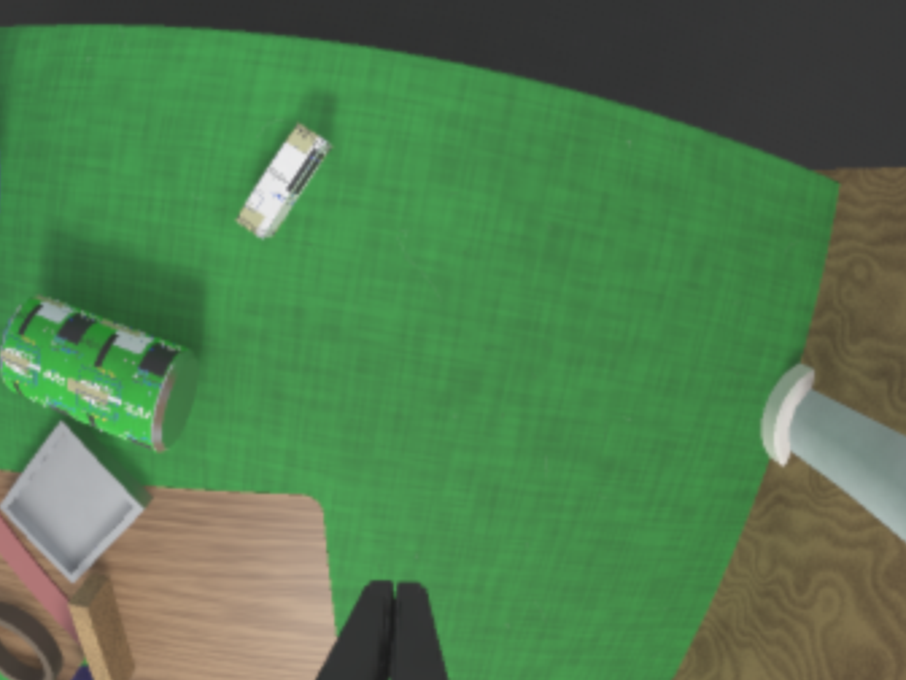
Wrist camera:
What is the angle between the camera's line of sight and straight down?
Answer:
Approximately 13 deg.
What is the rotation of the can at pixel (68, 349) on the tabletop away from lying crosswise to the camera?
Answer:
Approximately 19 deg.
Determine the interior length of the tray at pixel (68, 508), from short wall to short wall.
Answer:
Approximately 105 mm.
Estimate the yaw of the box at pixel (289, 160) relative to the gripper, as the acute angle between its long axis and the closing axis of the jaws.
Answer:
Approximately 56 deg.
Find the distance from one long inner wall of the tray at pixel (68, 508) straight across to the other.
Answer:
Approximately 73 mm.
